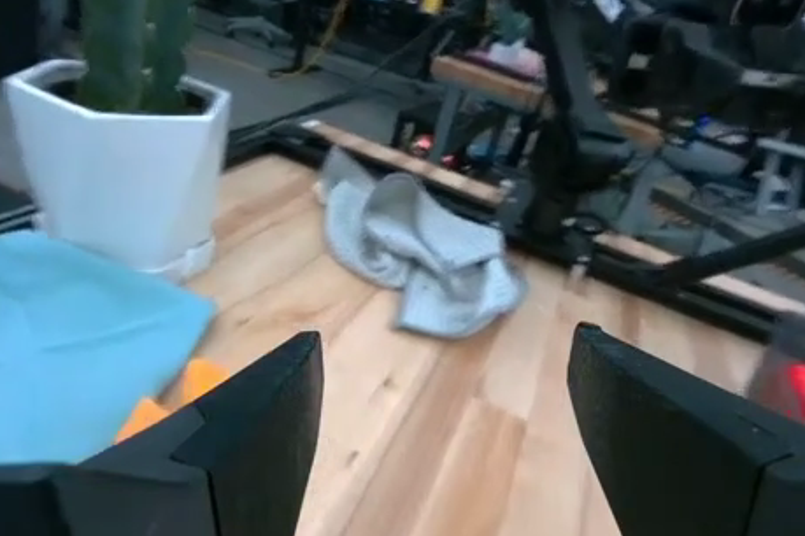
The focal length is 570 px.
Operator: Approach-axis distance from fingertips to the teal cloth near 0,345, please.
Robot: ~8.1 inches
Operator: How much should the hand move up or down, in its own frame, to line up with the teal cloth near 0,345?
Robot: down by 4.5 inches
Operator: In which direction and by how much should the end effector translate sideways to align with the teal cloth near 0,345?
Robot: left by 9.7 inches
